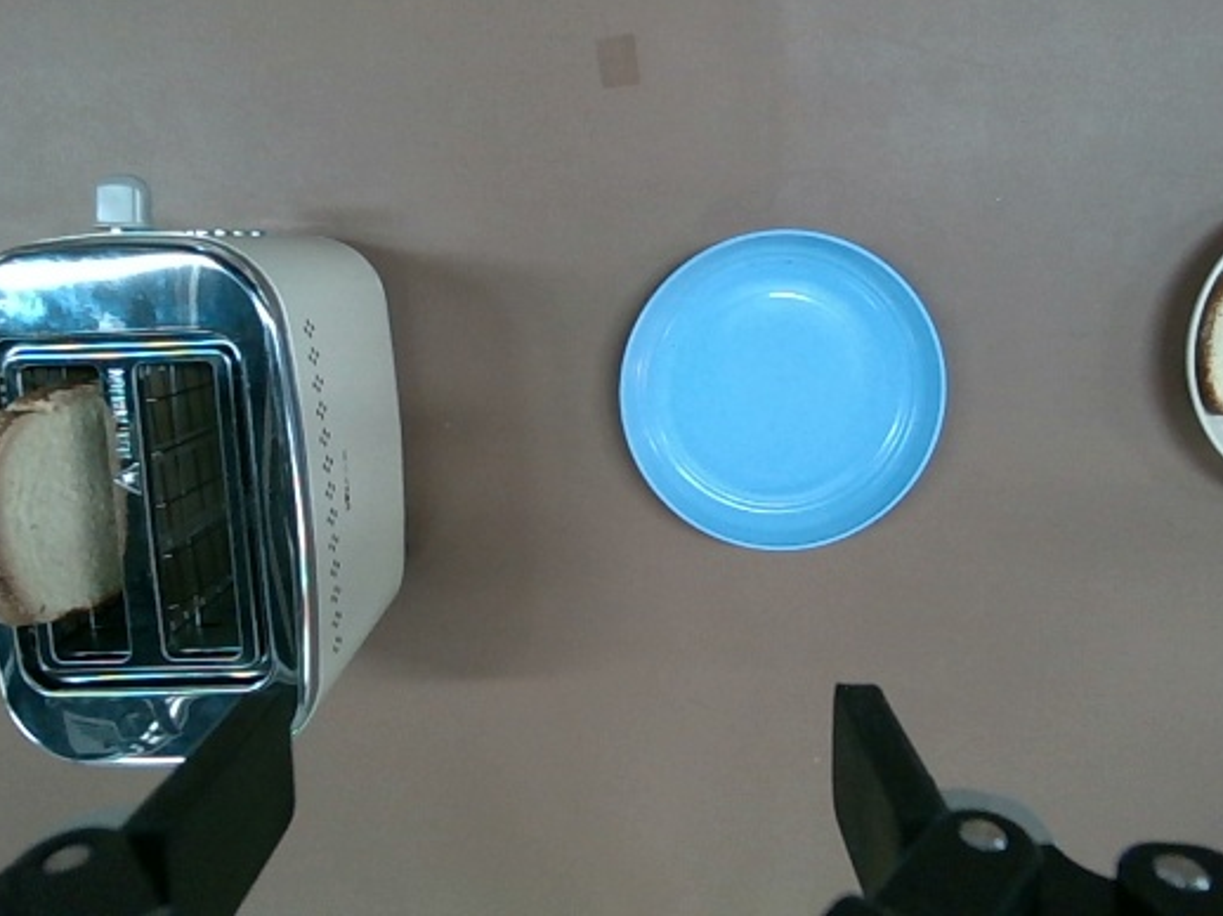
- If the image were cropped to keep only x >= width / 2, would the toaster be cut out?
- Yes.
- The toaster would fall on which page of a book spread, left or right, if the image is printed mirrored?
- Right.
